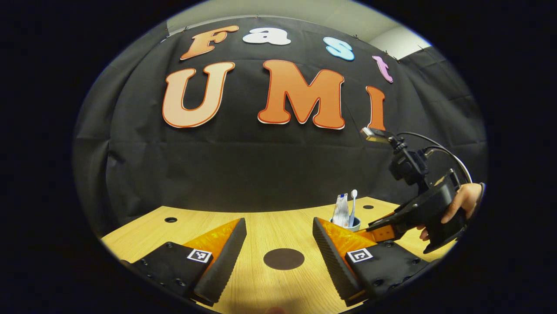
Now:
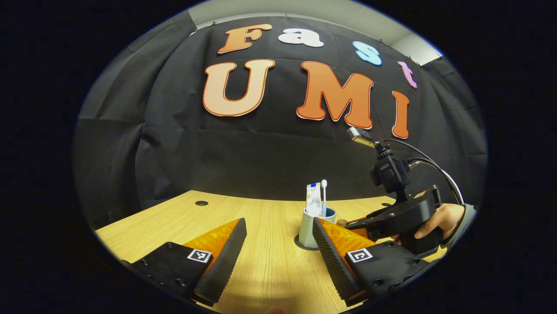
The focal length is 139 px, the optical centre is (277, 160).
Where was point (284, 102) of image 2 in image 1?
[244, 107]
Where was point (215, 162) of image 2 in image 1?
[178, 177]
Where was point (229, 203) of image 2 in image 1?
[198, 218]
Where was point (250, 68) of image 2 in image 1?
[209, 73]
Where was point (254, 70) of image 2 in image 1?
[212, 75]
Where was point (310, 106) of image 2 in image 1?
[273, 109]
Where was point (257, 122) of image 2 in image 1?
[217, 132]
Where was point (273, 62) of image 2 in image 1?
[233, 64]
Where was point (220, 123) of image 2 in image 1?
[180, 135]
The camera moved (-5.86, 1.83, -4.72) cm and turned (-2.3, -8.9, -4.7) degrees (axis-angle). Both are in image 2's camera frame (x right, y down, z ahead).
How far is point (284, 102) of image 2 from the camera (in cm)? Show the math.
Same point in image 1: (244, 107)
Lens distortion: too large to triangulate
Depth by eye ~ 51.7 cm
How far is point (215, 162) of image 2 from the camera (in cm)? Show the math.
Same point in image 1: (178, 177)
Lens distortion: too large to triangulate
Depth by eye ~ 57.8 cm
